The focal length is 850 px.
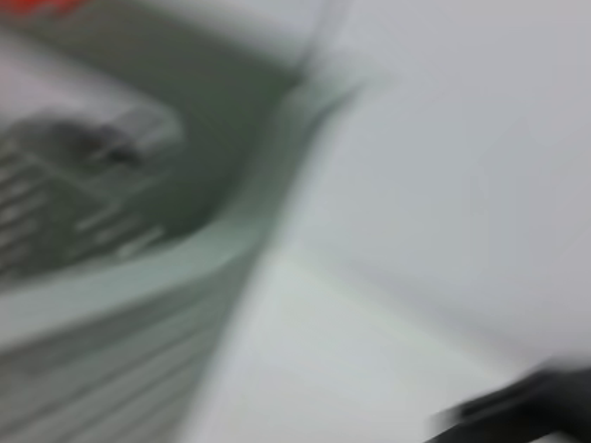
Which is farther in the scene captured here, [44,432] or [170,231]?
[170,231]

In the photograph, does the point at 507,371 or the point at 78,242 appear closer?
the point at 78,242

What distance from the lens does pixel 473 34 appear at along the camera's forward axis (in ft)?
2.40

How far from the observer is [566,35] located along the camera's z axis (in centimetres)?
70.9

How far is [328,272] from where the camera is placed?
788 mm

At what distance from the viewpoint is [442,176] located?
75.0 centimetres

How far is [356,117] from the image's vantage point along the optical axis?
0.77 metres

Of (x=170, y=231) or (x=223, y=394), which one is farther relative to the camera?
(x=223, y=394)

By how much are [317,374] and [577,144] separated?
289 mm

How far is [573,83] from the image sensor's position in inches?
28.00

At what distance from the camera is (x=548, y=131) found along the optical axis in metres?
0.72

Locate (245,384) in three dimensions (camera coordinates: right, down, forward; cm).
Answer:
(-3.3, 10.9, 56.5)

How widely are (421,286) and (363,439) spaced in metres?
0.23

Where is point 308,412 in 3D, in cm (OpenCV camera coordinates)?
(0.9, 12.7, 56.5)

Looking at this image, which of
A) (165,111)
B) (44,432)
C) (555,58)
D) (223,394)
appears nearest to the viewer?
(44,432)

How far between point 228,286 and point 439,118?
541 mm

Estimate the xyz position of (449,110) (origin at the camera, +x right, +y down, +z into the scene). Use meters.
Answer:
(0.132, -0.095, 0.742)

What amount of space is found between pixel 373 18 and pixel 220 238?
0.59 m

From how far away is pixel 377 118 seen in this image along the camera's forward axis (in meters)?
0.76

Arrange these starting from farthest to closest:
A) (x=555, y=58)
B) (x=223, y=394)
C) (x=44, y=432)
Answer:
(x=555, y=58)
(x=223, y=394)
(x=44, y=432)

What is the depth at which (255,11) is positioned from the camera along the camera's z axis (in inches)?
27.80

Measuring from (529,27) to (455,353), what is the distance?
0.28 metres

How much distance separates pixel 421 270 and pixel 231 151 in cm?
50.8
